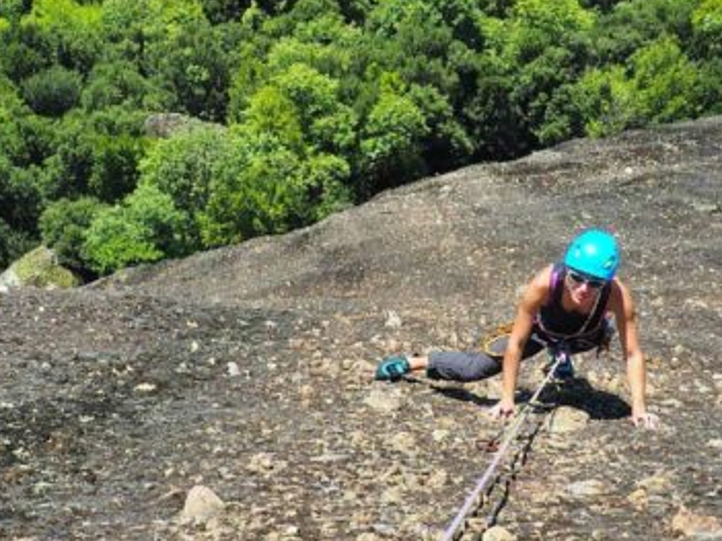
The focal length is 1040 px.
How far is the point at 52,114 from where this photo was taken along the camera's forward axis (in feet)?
163

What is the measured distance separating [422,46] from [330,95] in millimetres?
7389

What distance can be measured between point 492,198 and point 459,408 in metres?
16.7

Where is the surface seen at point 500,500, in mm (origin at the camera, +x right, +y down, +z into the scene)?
(951, 1574, 7239)

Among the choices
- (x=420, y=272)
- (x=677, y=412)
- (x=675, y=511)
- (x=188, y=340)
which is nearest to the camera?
(x=675, y=511)

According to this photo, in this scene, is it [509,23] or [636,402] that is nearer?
[636,402]

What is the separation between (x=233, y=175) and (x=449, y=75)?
44.0ft

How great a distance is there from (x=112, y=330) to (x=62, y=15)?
46.7 m

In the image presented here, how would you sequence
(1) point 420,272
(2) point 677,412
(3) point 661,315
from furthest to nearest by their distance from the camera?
1. (1) point 420,272
2. (3) point 661,315
3. (2) point 677,412

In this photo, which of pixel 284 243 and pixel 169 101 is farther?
pixel 169 101

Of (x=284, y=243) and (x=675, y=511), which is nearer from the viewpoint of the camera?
(x=675, y=511)

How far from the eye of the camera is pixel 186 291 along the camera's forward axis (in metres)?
23.3

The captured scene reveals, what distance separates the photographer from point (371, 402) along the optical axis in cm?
907

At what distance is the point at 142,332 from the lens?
35.9ft

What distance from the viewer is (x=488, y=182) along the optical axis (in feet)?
88.9

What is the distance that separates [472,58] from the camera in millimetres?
44977

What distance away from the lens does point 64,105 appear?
49.6 metres

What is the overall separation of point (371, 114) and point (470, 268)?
68.2 ft

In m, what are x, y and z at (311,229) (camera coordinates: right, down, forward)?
(-1.23, -1.02, 25.71)

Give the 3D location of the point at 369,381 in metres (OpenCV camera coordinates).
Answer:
(0.07, 1.03, 9.67)

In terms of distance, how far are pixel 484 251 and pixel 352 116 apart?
20314 mm

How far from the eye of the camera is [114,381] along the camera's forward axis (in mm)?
9540

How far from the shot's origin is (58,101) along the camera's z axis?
49.6m
